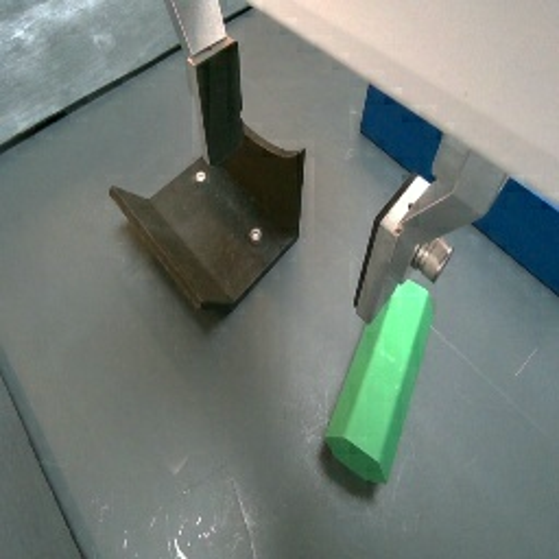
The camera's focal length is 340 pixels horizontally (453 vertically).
How far into the scene is the surface at x=201, y=298, counting from the camera?
[A] 19.5in
[B] 9.2in
-> [B] 9.2in
How far into the scene is the fixture at pixel x=208, y=221, counting from the camera?
[A] 24.2in
[B] 11.9in
[C] 49.2in
-> [B] 11.9in
How far into the scene is the surface at x=302, y=531, counting from the camera?
[A] 2.7in
[B] 4.7in
[C] 8.1in
-> [C] 8.1in
How far into the scene is the surface at x=75, y=90, counting from the camera?
[A] 14.8in
[B] 3.9in
[C] 7.6in
[D] 28.9in
-> [A] 14.8in
